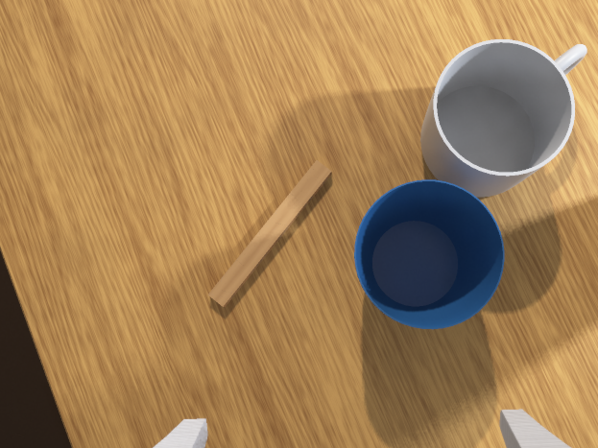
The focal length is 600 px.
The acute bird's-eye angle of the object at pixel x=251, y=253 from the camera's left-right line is 51 degrees.
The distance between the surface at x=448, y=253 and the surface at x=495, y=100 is 13 centimeters.
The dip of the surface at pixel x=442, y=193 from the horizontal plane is 86 degrees.
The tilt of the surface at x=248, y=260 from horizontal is 0 degrees.
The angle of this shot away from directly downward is 9 degrees.
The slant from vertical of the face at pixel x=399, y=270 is 90 degrees.
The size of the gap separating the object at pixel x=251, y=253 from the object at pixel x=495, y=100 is 7 centimeters.
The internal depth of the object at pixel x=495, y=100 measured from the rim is 8 centimeters.
